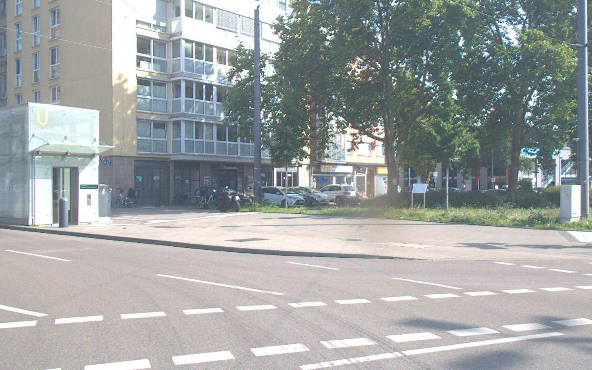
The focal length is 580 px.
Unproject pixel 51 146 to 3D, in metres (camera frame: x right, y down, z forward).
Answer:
(-9.02, -1.34, 21.49)

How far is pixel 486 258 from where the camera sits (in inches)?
431

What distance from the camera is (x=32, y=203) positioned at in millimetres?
20997

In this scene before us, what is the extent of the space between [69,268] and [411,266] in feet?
18.2

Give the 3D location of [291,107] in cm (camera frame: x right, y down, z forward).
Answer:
(-27, -432, 3381)

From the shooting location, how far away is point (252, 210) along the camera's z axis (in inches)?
996

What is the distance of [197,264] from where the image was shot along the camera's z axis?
9.69 metres

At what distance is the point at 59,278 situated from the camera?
8061mm

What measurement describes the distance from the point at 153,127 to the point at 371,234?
27868mm

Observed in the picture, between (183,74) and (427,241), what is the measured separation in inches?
1173

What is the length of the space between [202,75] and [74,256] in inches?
1266

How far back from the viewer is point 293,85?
34013mm

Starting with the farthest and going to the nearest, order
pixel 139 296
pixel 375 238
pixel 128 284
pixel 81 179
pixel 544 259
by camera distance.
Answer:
pixel 81 179
pixel 375 238
pixel 544 259
pixel 128 284
pixel 139 296

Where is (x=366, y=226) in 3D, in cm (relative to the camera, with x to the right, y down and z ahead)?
(224, 125, 1834)

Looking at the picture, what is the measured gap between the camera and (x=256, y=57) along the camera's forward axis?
32228 mm

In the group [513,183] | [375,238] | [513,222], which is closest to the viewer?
[375,238]

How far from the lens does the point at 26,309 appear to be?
20.5 ft

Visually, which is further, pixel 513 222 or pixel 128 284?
pixel 513 222

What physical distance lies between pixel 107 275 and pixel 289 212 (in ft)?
50.7

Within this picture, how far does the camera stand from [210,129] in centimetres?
4246

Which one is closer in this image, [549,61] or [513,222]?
[513,222]

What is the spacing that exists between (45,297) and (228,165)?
4042 cm
